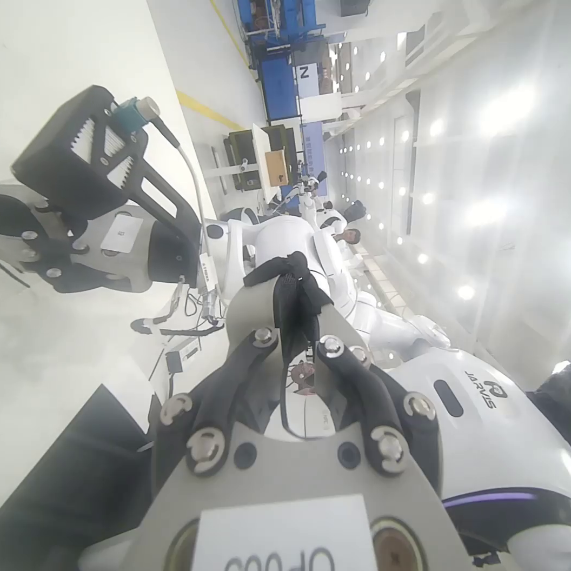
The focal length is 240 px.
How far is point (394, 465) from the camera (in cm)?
5.6
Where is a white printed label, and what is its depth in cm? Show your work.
Position in the image: (325, 534)
Edges: (198, 532), (370, 532)
Size in the image = 370 - 198 = 172 px
Real size ≈ 3.3 cm
Depth = focal length × real size / size in the image = 240 × 3.3 / 172 = 4.6 cm
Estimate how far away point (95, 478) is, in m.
0.565
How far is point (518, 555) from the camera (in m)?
0.336
